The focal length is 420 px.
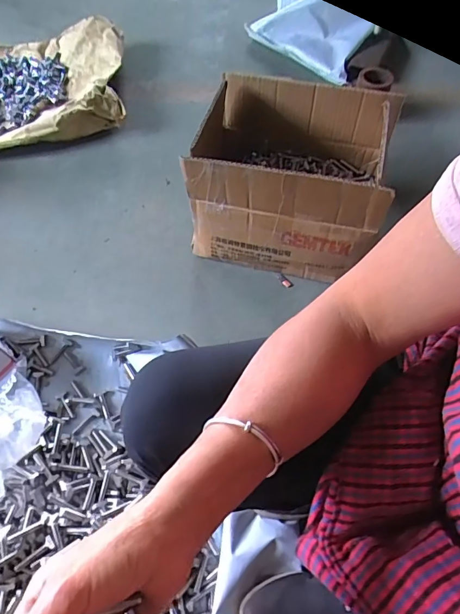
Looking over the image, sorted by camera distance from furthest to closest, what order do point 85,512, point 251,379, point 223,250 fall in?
point 223,250 → point 85,512 → point 251,379

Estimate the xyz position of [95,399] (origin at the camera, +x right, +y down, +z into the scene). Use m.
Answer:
(-0.236, 0.162, 0.734)

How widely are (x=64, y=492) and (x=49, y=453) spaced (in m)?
0.071

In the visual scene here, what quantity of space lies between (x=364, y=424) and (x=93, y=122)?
3.268ft

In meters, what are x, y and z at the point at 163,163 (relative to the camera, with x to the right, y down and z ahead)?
(-0.169, -0.365, 1.065)

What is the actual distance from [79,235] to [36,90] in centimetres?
50.3

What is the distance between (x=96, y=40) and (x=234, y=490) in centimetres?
124.0

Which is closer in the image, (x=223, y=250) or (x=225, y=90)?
(x=225, y=90)

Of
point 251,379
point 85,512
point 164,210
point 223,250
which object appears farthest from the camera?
point 164,210

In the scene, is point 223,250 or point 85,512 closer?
point 85,512

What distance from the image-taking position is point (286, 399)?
0.306 metres

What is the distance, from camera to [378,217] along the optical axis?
637 millimetres

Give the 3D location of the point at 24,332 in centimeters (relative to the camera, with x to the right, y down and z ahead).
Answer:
(-39.6, 5.0, 80.7)

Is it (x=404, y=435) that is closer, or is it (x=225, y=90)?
(x=404, y=435)

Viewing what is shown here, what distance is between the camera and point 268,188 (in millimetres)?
655

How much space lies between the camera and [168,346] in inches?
26.51

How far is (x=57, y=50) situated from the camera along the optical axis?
3.869ft

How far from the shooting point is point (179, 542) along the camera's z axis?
0.258m

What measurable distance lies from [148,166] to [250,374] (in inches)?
33.92

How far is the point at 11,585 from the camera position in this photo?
0.568 metres

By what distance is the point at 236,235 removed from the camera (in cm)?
79.0

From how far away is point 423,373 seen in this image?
371 mm

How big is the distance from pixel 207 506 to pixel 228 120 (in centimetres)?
72.5
